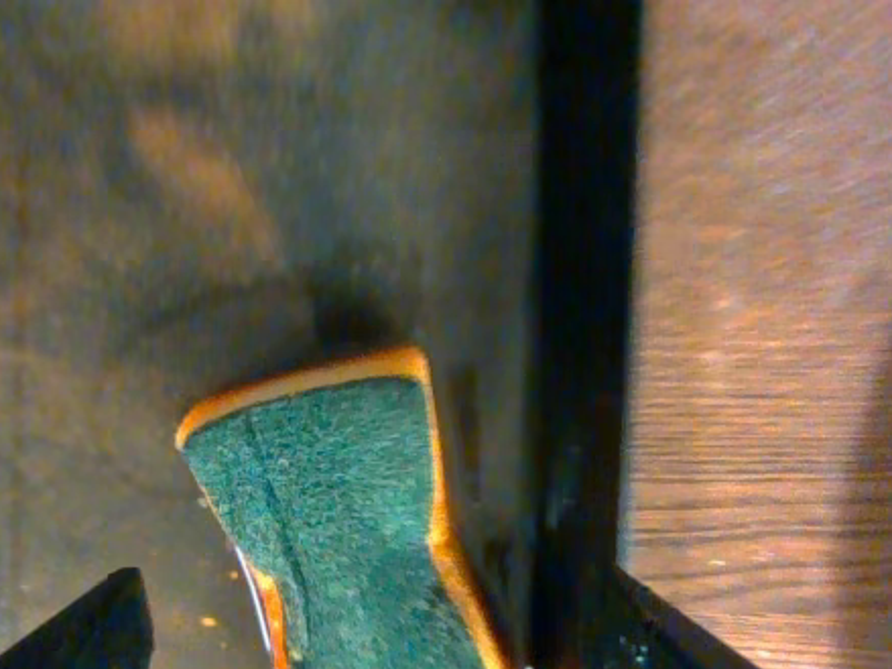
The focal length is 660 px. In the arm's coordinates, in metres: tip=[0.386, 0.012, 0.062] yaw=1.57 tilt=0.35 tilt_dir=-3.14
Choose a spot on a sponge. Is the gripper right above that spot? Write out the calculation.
Sponge: pixel (311, 448)
Where the gripper would land: (367, 503)
Offset right in the image ≈ -0.011 m
Offset up in the image ≈ 0.012 m
Image right, in the arm's axes = (cos(yaw), sin(yaw)) = (cos(1.57), sin(1.57)) = (0.001, 1.000)
Image up, in the arm's axes = (-sin(yaw), cos(yaw)) = (-1.000, 0.001)
Move = offset right × image right + offset up × image up = -0.011 × (0.001, 1.000) + 0.012 × (-1.000, 0.001) = (-0.012, -0.011) m
New position = tip + move = (0.386, 0.012) + (-0.012, -0.011) = (0.374, 0.001) m
Distance to move = √((-0.012)² + (-0.011)²) = 0.016 m
Lined up (within 0.02 m)? 0.016 < 0.02, so yes
